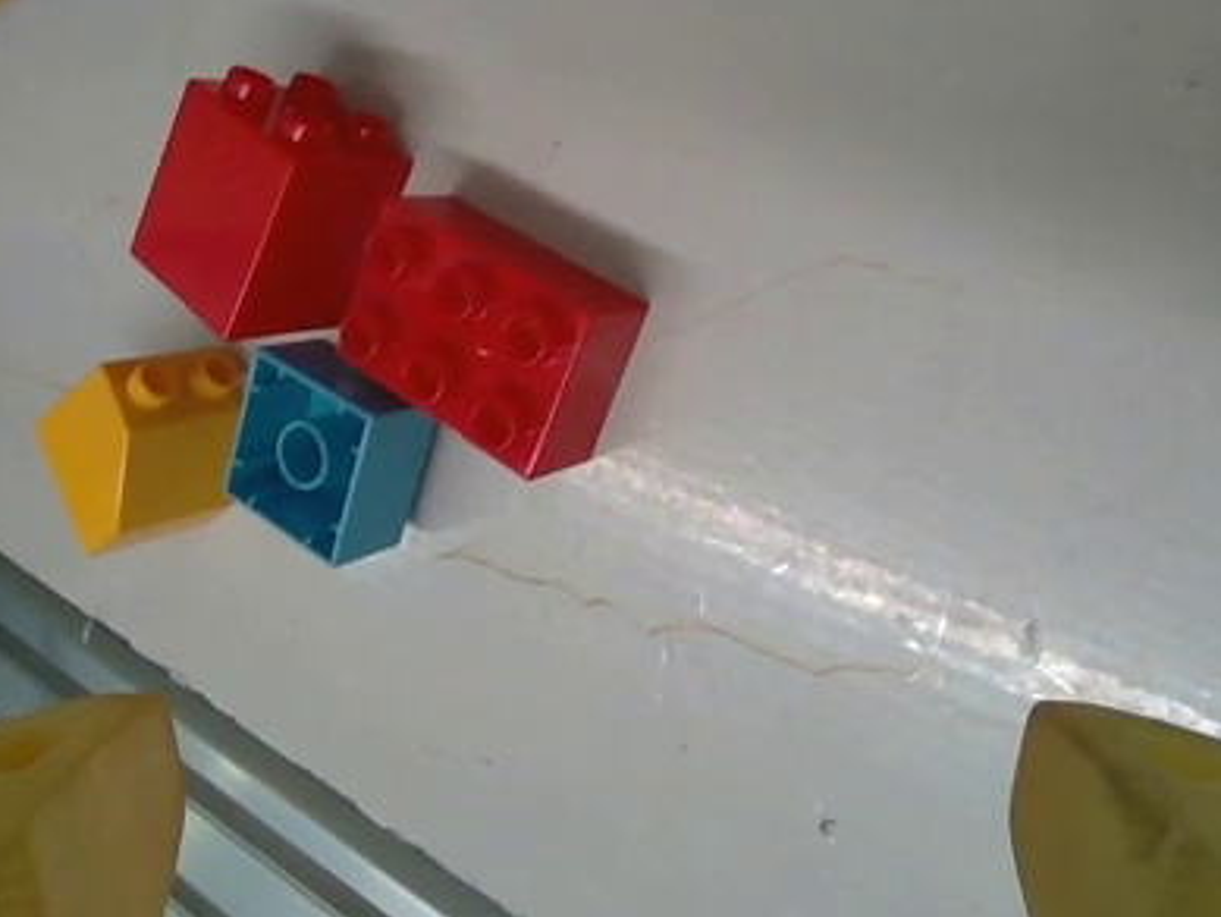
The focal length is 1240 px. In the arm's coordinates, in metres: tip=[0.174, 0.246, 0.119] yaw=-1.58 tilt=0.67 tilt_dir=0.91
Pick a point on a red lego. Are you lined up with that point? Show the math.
Red lego: at (478, 325)
Spot straight below the gripper: (978, 496)
Gap right in the image ≈ -0.079 m
Gap up in the image ≈ 0.022 m
Image right, in the arm's axes = (cos(yaw), sin(yaw)) = (cos(-1.58), sin(-1.58)) = (-0.009, -1.000)
Image up, in the arm's axes = (-sin(yaw), cos(yaw)) = (1.000, -0.009)
Move = gap right · image right + gap up · image up = -0.079 · (-0.009, -1.000) + 0.022 · (1.000, -0.009) = (0.023, 0.079) m
Goal = tip + move = (0.174, 0.246) + (0.023, 0.079) = (0.197, 0.325) m
Distance to move = √(0.023² + 0.079²) = 0.082 m
Lined up (within 0.02 m)? 0.082 ≥ 0.02, so no
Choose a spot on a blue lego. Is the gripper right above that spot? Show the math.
Blue lego: at (331, 450)
Spot straight below the gripper: (978, 496)
Gap right in the image ≈ -0.113 m
Gap up in the image ≈ -0.002 m
Image right, in the arm's axes = (cos(yaw), sin(yaw)) = (cos(-1.58), sin(-1.58)) = (-0.009, -1.000)
Image up, in the arm's axes = (-sin(yaw), cos(yaw)) = (1.000, -0.009)
Move = gap right · image right + gap up · image up = -0.113 · (-0.009, -1.000) + (-0.002) · (1.000, -0.009) = (-0.001, 0.113) m
Goal = tip + move = (0.174, 0.246) + (-0.001, 0.113) = (0.173, 0.359) m
Distance to move = √((-0.001)² + 0.113²) = 0.113 m
Lined up (within 0.02 m)? 0.113 ≥ 0.02, so no
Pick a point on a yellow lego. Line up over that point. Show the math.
Yellow lego: at (136, 444)
Spot straight below the gripper: (978, 496)
Gap right in the image ≈ -0.158 m
Gap up in the image ≈ -0.004 m
Image right, in the arm's axes = (cos(yaw), sin(yaw)) = (cos(-1.58), sin(-1.58)) = (-0.009, -1.000)
Image up, in the arm's axes = (-sin(yaw), cos(yaw)) = (1.000, -0.009)
Move = gap right · image right + gap up · image up = -0.158 · (-0.009, -1.000) + (-0.004) · (1.000, -0.009) = (-0.003, 0.158) m
Goal = tip + move = (0.174, 0.246) + (-0.003, 0.158) = (0.171, 0.404) m
Distance to move = √((-0.003)² + 0.158²) = 0.158 m
Already lined up (within 0.02 m)? 0.158 ≥ 0.02, so no
